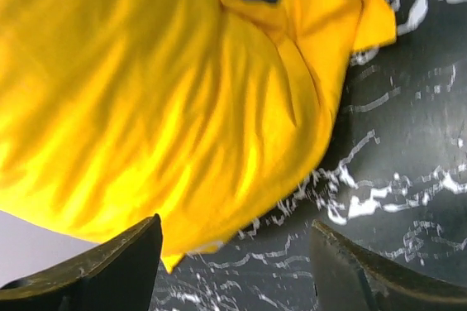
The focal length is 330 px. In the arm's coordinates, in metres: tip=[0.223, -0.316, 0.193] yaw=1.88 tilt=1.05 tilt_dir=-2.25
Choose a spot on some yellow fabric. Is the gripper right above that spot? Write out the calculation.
Yellow fabric: at (181, 103)
Spot straight below the gripper: (382, 200)
Error right in the image ≈ -0.084 m
Error up in the image ≈ 0.073 m
Image right, in the arm's axes = (cos(yaw), sin(yaw)) = (cos(1.88), sin(1.88)) = (-0.304, 0.953)
Image up, in the arm's axes = (-sin(yaw), cos(yaw)) = (-0.953, -0.304)
Move = error right × image right + error up × image up = -0.084 × (-0.304, 0.953) + 0.073 × (-0.953, -0.304) = (-0.044, -0.102) m
New position = tip + move = (0.223, -0.316) + (-0.044, -0.102) = (0.179, -0.418) m
Distance to move = √((-0.044)² + (-0.102)²) = 0.111 m
Lined up (within 0.02 m)? 0.111 ≥ 0.02, so no
